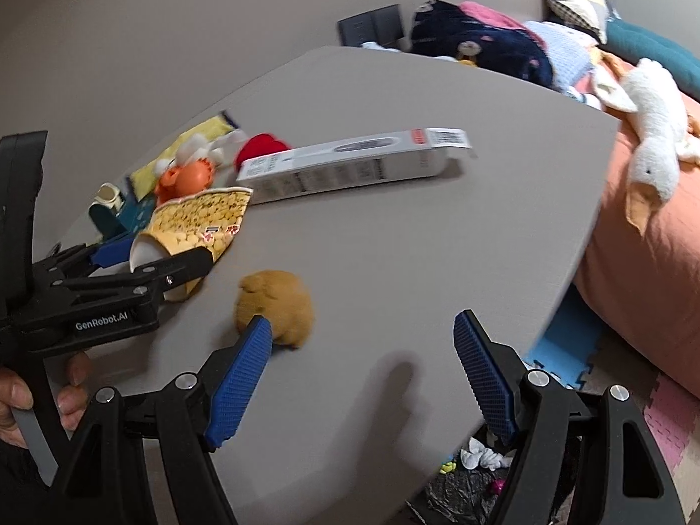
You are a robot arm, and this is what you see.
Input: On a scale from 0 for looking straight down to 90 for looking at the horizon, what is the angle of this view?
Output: roughly 36 degrees
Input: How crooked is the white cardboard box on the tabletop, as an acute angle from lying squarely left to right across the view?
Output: roughly 0 degrees
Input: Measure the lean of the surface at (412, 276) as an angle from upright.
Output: roughly 90 degrees
